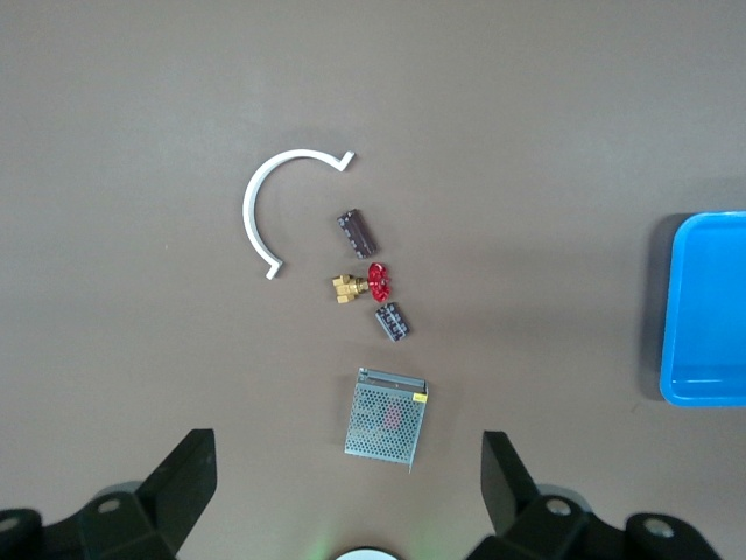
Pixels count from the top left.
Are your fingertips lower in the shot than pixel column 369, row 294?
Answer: yes
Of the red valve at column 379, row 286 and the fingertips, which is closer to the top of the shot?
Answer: the red valve at column 379, row 286
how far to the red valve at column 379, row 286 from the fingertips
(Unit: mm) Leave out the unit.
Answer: 424
